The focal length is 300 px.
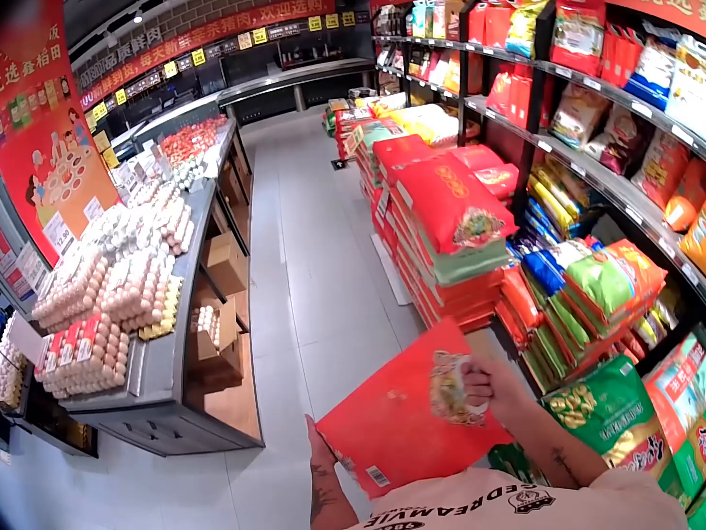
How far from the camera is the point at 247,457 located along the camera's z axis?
128.4 centimetres

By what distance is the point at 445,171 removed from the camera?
1212 millimetres

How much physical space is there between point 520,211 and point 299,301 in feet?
5.289

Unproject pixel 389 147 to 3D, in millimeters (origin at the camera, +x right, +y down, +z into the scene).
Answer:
(218, -742, 1754)

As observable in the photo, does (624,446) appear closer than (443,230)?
Yes

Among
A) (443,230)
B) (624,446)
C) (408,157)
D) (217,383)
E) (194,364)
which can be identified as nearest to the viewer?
(624,446)

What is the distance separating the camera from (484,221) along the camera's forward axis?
3.572ft

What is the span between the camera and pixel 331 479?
19.73 inches

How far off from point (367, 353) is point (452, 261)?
2.534 feet

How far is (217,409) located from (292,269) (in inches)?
45.07

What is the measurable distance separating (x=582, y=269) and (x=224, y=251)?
2.017 metres

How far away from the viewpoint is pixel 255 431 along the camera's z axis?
133.1cm

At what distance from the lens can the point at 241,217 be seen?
2.670 metres

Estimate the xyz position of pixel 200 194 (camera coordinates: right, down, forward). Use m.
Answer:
(-0.951, -0.431, 1.624)

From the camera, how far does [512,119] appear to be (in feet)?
4.685

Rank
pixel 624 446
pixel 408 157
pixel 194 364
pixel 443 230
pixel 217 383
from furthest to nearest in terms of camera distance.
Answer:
pixel 408 157 → pixel 217 383 → pixel 194 364 → pixel 443 230 → pixel 624 446

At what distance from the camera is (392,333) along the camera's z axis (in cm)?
169.0

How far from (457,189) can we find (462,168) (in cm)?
19.9

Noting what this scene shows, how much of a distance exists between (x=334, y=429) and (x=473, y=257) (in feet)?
2.942

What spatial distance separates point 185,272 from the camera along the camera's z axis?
117.3 centimetres

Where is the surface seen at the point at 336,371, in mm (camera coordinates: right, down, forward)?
(-102, 603, 1599)

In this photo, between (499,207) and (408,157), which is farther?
(408,157)
